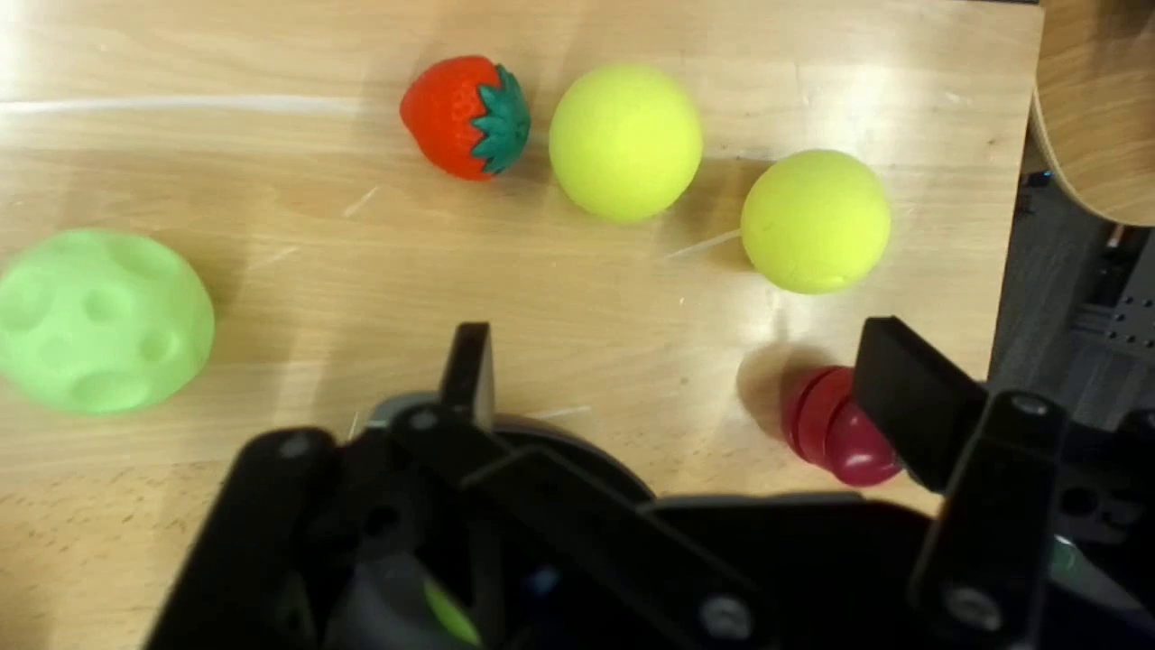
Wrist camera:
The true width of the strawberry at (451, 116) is 4.3 cm.
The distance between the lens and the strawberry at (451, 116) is 22.9 cm.
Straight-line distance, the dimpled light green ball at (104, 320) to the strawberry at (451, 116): 12.7 cm.
